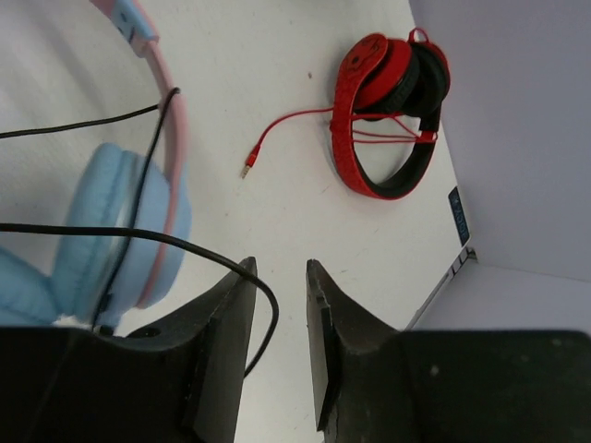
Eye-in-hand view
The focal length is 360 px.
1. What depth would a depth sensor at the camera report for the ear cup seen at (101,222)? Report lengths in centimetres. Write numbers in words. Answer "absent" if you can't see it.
Fifteen centimetres.
